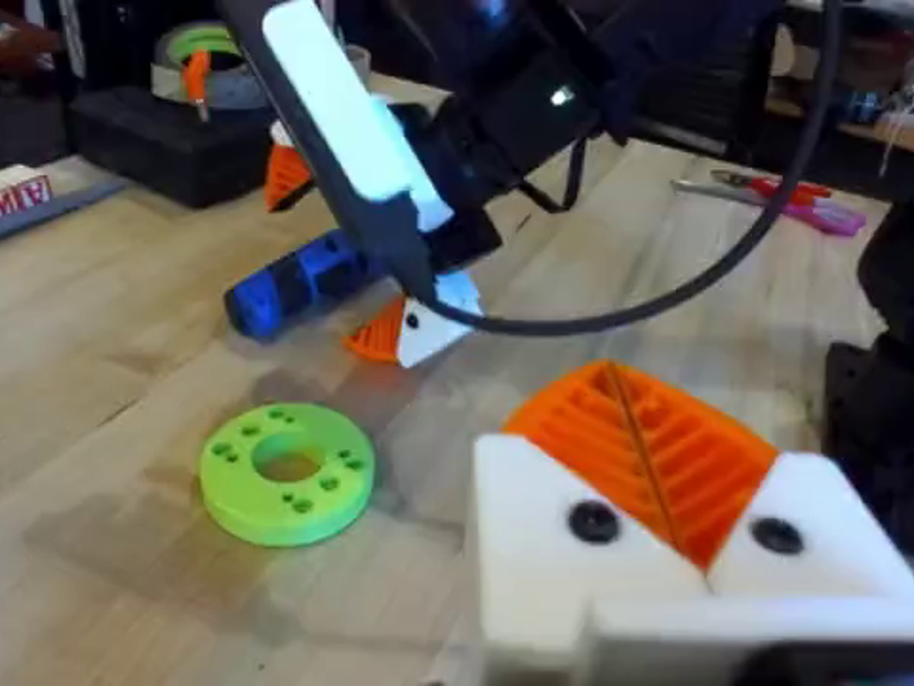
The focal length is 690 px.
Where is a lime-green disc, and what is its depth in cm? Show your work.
Position in the image: (288, 458)
Endpoints: (200, 475), (374, 475)
Apparent size = 374 - 200 = 174 px
Real size ≈ 8.6 cm
Depth = focal length · real size / apparent size = 690 · 8.6 / 174 = 34.1 cm
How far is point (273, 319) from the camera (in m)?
0.461
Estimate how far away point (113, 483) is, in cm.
36.0
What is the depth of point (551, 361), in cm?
49.2
